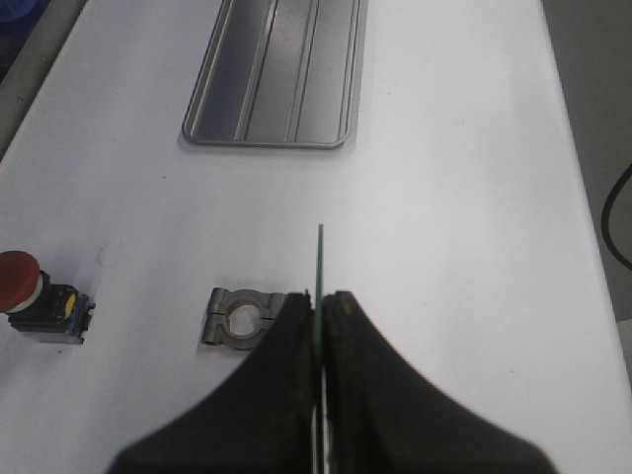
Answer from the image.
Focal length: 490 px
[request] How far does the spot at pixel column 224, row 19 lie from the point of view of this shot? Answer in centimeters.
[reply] 50.5cm
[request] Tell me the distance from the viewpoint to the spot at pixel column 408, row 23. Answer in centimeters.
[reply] 49.6cm
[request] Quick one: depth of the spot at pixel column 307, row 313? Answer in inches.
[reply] 4.0in
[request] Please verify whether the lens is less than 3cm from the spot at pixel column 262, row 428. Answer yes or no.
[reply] no
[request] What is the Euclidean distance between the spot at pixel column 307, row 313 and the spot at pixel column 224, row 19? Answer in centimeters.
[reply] 47.1cm
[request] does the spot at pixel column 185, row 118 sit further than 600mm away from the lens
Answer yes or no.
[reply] no
